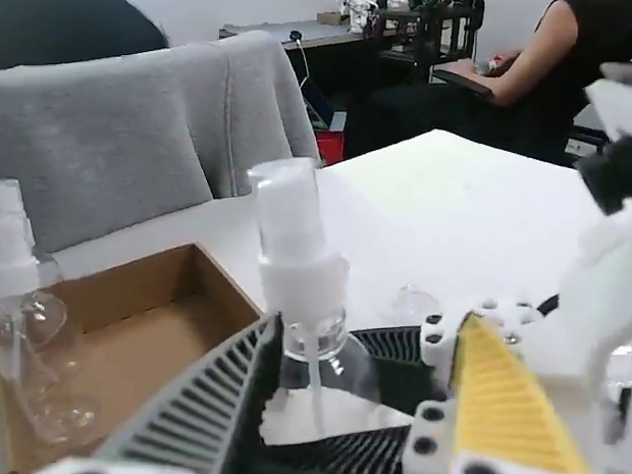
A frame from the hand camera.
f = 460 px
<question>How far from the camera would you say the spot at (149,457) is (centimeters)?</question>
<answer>8.1 cm</answer>
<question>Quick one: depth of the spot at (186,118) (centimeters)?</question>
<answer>56.8 cm</answer>
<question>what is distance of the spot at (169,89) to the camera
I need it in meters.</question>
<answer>0.534 m</answer>
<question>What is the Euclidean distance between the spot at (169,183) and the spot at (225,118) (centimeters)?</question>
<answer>11.3 cm</answer>
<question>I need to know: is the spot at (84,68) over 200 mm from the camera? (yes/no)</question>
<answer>Yes</answer>
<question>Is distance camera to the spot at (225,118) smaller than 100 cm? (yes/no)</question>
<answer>Yes</answer>
